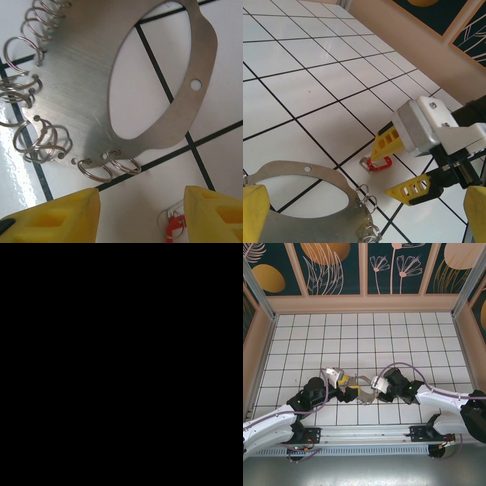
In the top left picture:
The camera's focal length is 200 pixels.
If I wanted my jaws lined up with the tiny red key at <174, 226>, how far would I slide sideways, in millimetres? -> 22 millimetres to the right
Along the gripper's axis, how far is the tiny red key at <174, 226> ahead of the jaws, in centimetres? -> 1.8 centimetres
